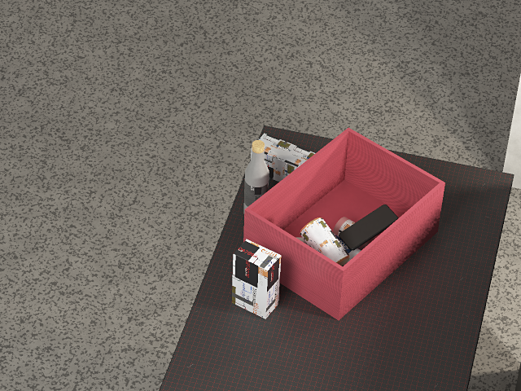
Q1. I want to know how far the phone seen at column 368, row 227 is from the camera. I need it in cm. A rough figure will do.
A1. 394 centimetres.

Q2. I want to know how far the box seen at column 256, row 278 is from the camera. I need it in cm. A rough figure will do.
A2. 377 centimetres.

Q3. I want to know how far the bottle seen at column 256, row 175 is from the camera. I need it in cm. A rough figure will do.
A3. 398 centimetres.

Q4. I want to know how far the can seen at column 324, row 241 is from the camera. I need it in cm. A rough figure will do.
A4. 385 centimetres.

